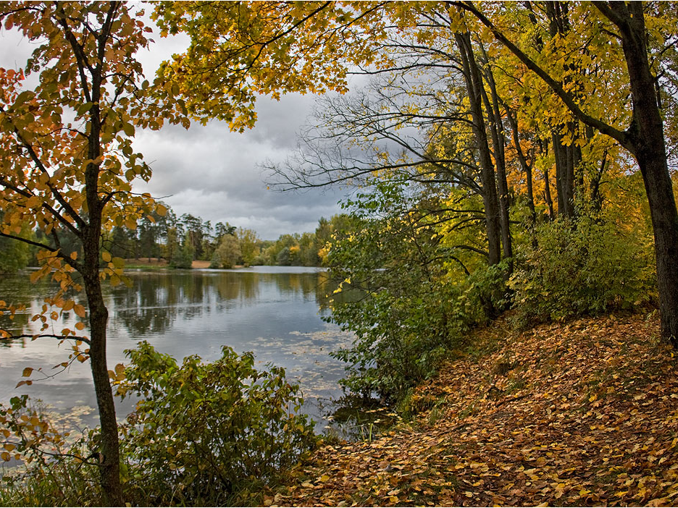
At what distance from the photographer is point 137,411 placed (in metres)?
4.40

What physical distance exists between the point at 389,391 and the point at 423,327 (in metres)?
1.32

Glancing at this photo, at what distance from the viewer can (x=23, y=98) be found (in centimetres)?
219

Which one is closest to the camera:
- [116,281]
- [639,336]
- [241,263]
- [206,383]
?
[116,281]

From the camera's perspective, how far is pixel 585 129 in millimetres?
7957

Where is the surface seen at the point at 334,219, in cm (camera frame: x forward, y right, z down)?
(2453, -23, -182)

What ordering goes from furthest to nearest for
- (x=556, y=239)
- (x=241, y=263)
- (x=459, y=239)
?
(x=241, y=263)
(x=459, y=239)
(x=556, y=239)

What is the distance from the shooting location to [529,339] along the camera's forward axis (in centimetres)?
760

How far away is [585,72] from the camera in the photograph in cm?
894

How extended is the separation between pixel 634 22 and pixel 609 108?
6.36 ft

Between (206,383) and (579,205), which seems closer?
(206,383)

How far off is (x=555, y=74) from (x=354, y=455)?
5.77 m

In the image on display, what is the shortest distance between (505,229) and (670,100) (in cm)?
357

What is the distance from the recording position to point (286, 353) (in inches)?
434

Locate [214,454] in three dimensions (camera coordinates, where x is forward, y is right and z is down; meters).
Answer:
(4.36, -1.15, 1.86)

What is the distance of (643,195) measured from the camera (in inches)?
339

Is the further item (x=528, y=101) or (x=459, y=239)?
(x=459, y=239)

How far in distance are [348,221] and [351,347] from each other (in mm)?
3637

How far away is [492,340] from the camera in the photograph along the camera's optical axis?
27.3ft

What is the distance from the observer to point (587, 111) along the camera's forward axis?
21.7ft

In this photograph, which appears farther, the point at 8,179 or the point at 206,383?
the point at 206,383

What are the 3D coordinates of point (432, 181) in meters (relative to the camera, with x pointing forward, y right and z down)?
(9.68, 1.96, -1.53)

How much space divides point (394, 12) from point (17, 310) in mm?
4180
